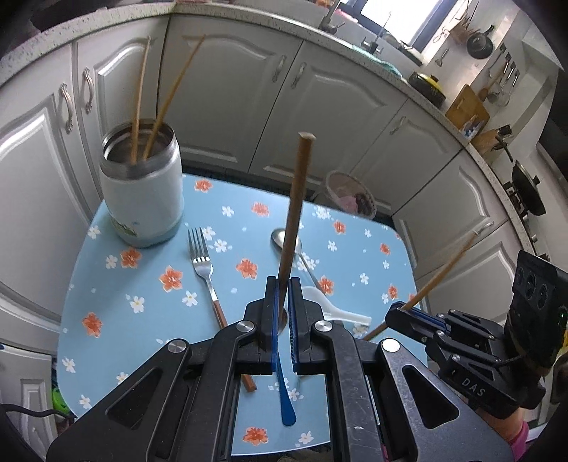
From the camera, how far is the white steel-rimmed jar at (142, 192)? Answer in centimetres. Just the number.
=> 17.5
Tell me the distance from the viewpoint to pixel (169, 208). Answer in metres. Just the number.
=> 0.222
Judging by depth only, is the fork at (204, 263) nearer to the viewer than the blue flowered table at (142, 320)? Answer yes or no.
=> no
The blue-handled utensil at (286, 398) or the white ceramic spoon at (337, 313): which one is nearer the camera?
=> blue-handled utensil
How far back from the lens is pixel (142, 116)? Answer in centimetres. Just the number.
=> 57.8
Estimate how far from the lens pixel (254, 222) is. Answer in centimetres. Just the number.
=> 32.7
